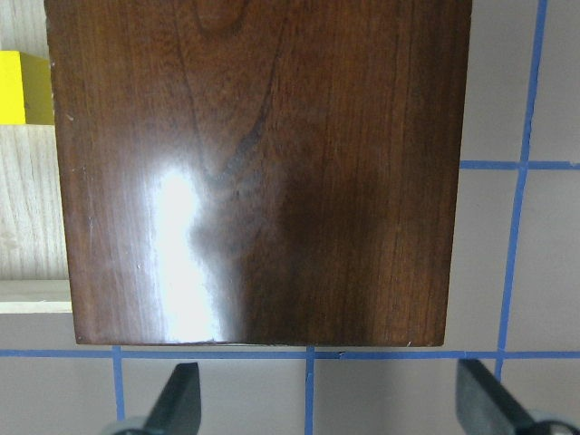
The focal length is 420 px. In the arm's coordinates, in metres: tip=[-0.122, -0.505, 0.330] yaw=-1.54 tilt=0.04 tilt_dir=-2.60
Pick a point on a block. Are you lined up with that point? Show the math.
Block: at (23, 86)
Where the gripper would land: (308, 276)
Offset right in the image ~ -0.198 m
Offset up in the image ~ 0.133 m
Image right, in the arm's axes = (cos(yaw), sin(yaw)) = (cos(-1.54), sin(-1.54)) = (0.031, -1.000)
Image up, in the arm's axes = (-sin(yaw), cos(yaw)) = (1.000, 0.031)
Move = offset right * image right + offset up * image up = -0.198 * (0.031, -1.000) + 0.133 * (1.000, 0.031) = (0.127, 0.202) m
Goal = tip + move = (-0.122, -0.505) + (0.127, 0.202) = (0.005, -0.303) m
Length of the move = sqrt(0.127**2 + 0.202**2) = 0.239 m
Lined up (within 0.02 m)? 0.239 >= 0.02, so no
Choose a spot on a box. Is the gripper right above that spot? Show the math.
Box: at (262, 171)
Where the gripper would land: (308, 276)
Offset right in the image ~ -0.029 m
Offset up in the image ~ 0.072 m
Image right, in the arm's axes = (cos(yaw), sin(yaw)) = (cos(-1.54), sin(-1.54)) = (0.031, -1.000)
Image up, in the arm's axes = (-sin(yaw), cos(yaw)) = (1.000, 0.031)
Move = offset right * image right + offset up * image up = -0.029 * (0.031, -1.000) + 0.072 * (1.000, 0.031) = (0.071, 0.031) m
Goal = tip + move = (-0.122, -0.505) + (0.071, 0.031) = (-0.051, -0.474) m
Length of the move = sqrt(0.071**2 + 0.031**2) = 0.077 m
Lined up (within 0.02 m)? 0.077 >= 0.02, so no
